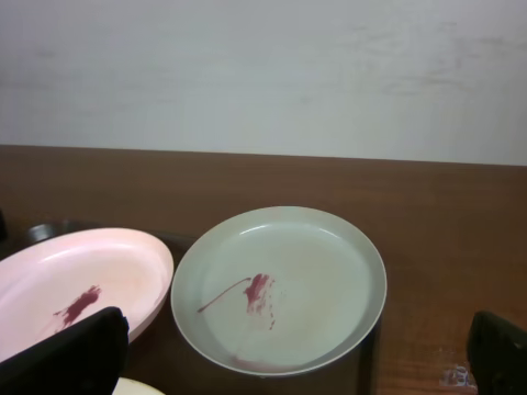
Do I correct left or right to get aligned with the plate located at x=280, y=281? Left.
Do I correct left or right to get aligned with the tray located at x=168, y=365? Left.
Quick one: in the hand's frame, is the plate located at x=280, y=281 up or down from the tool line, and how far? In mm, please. 139 mm down.
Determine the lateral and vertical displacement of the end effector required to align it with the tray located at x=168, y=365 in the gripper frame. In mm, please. 98 mm left and 159 mm down.
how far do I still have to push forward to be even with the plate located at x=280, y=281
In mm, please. 198 mm.
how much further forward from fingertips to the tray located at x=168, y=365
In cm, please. 12.0 cm.
